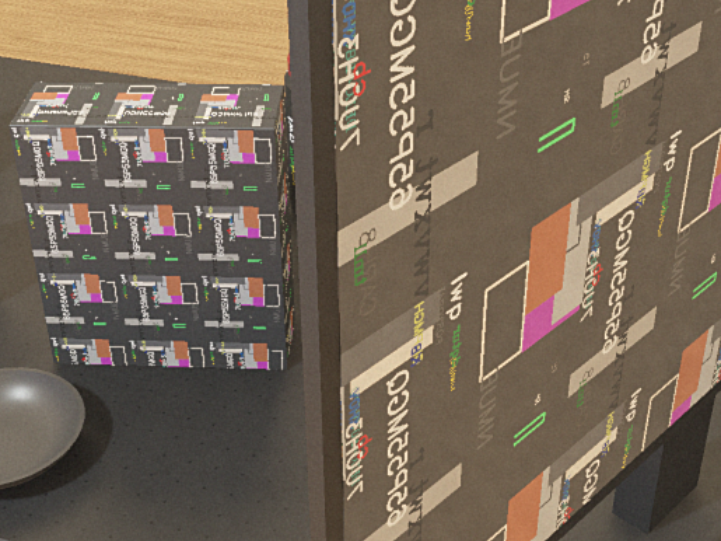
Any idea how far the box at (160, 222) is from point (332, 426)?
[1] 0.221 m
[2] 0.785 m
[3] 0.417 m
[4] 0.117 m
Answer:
3
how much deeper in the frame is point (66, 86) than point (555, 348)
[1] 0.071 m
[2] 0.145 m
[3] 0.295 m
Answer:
3
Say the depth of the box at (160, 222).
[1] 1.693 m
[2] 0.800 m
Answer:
2
